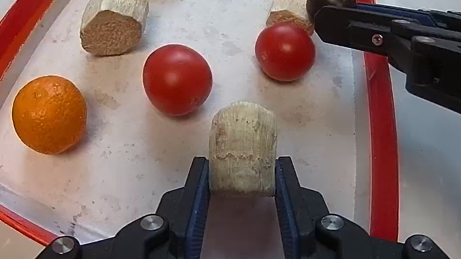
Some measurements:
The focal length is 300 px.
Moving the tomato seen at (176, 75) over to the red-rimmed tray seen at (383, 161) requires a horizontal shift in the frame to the right.
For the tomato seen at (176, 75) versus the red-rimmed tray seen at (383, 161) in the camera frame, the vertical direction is up.
